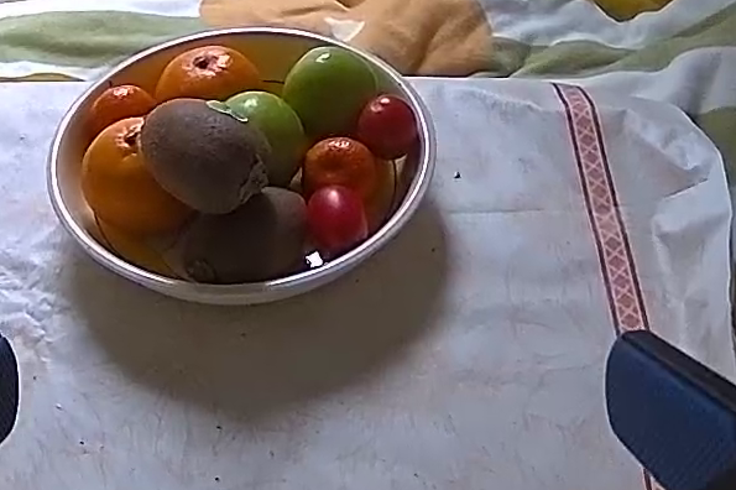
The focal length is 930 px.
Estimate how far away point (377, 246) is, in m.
0.421
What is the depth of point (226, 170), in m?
0.411
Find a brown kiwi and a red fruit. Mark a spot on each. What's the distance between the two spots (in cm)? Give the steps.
Brown kiwi: at (198, 150), depth ≈ 41.2 cm
Red fruit: at (335, 217), depth ≈ 43.1 cm
Difference in the image plane ≈ 7.0 cm
Depth difference = 43.1 - 41.2 = 1.9 cm
Total distance = √(difference in the image plane² + depth difference²) = √(7.0² + 1.9²) = 7.3 cm
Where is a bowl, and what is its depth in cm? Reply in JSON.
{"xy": [273, 50], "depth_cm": 55.1}
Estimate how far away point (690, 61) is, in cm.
77.6
